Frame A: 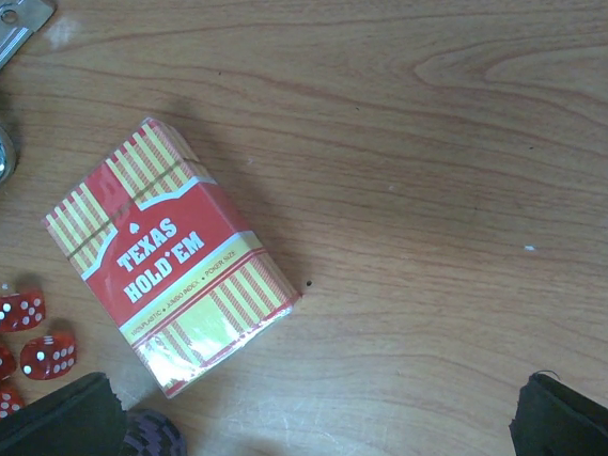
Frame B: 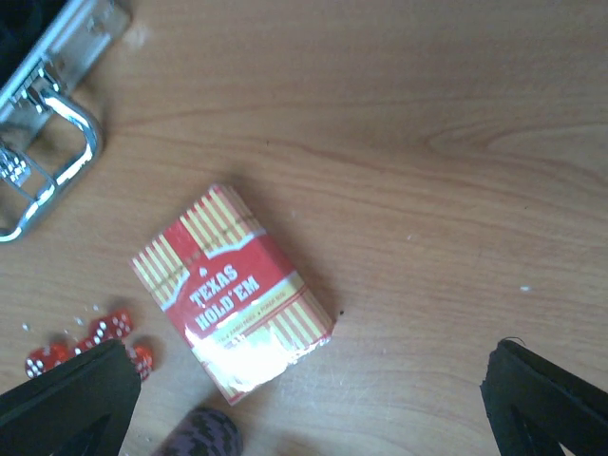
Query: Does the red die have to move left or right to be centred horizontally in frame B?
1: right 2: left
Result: 1: right
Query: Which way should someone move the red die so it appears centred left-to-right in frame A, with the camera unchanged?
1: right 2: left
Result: 1: right
